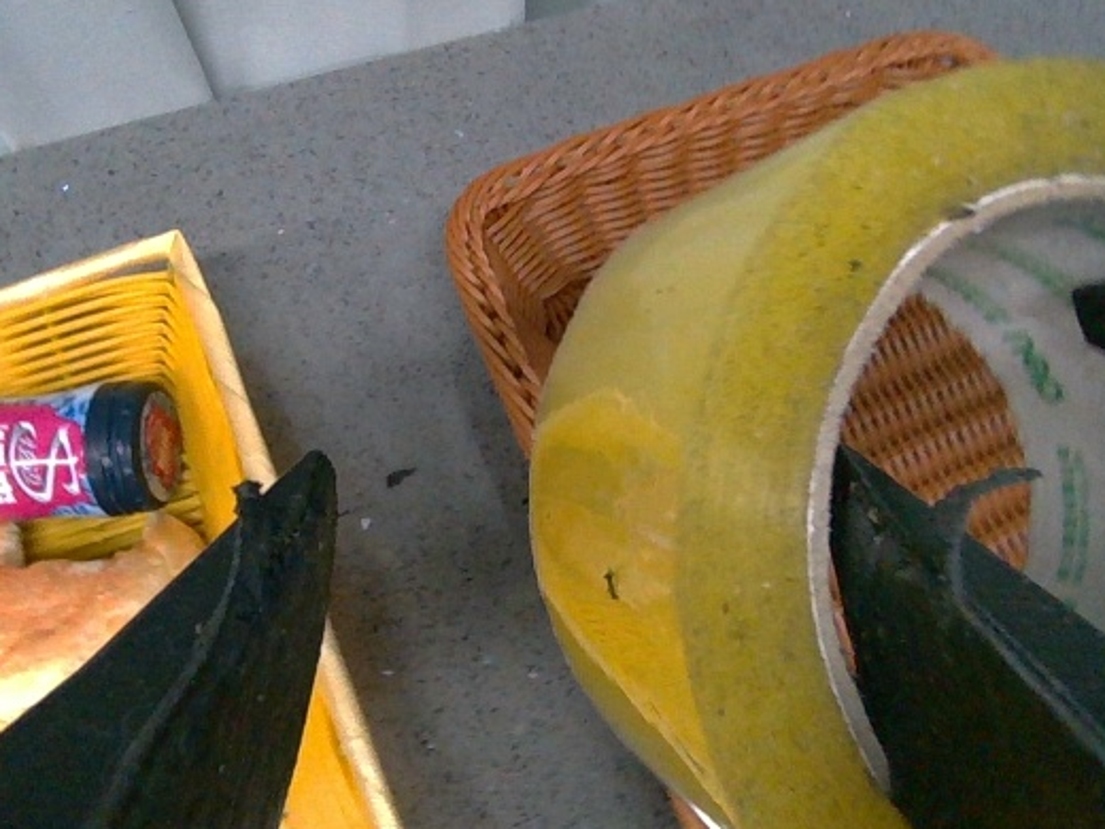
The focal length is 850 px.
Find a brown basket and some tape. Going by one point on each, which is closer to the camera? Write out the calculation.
Brown basket: at (534, 228), depth ≈ 33.2 cm
Tape: at (717, 343), depth ≈ 8.3 cm
Comparison: 8.3 < 33.2
Closer: tape
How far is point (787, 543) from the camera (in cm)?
8.0
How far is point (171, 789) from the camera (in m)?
0.062
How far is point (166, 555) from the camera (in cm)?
28.5
